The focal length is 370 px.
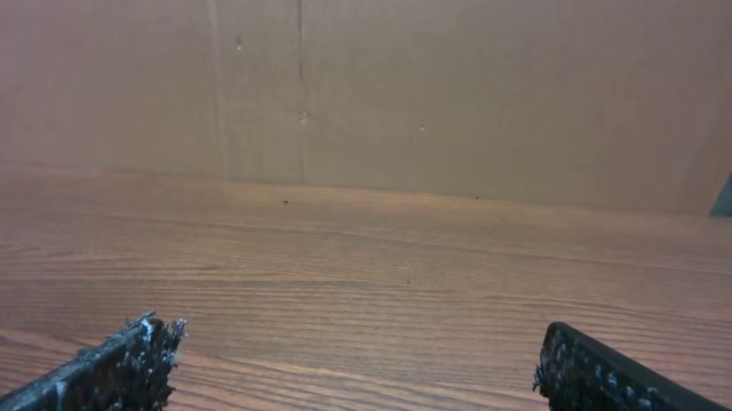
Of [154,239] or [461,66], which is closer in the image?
[154,239]

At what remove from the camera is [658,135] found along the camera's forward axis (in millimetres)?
545

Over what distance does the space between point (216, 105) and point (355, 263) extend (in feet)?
1.221

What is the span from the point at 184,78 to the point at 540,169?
591mm

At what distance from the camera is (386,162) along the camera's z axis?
614 millimetres

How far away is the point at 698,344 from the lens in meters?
0.335

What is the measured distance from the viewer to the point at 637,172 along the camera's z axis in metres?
0.570

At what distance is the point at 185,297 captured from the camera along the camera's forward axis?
0.375m

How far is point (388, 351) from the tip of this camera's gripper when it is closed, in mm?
246

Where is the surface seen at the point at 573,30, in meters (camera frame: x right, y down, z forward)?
(0.289, -0.238, 0.505)

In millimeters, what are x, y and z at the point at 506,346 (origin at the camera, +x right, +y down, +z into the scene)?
(127, 127, 328)

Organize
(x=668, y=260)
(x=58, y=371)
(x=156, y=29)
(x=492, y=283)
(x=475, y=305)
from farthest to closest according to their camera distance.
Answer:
(x=156, y=29), (x=668, y=260), (x=492, y=283), (x=475, y=305), (x=58, y=371)

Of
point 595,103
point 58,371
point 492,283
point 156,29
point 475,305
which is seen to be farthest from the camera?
point 156,29

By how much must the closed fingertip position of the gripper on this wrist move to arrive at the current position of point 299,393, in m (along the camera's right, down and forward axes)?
(-0.049, 0.110, 0.187)

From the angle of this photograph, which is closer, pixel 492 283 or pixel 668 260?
pixel 492 283

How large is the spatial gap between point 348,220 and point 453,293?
0.632 feet

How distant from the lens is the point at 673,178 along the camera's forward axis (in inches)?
22.34

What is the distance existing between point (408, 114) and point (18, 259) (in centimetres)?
53.4

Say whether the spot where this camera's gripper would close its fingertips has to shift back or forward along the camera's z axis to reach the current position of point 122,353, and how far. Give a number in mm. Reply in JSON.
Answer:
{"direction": "back", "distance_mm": 21}

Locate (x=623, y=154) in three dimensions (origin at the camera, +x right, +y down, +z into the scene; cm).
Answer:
(39.8, -7.4, 56.2)

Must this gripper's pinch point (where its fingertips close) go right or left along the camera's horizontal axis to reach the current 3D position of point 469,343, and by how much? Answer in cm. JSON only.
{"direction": "right", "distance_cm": 9.5}

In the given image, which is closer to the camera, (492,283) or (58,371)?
(58,371)

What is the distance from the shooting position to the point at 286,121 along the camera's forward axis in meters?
0.607

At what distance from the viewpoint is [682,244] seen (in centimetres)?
49.2

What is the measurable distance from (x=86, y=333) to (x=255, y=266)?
16.4 cm

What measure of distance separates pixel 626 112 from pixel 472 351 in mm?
445

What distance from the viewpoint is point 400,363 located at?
0.309 metres
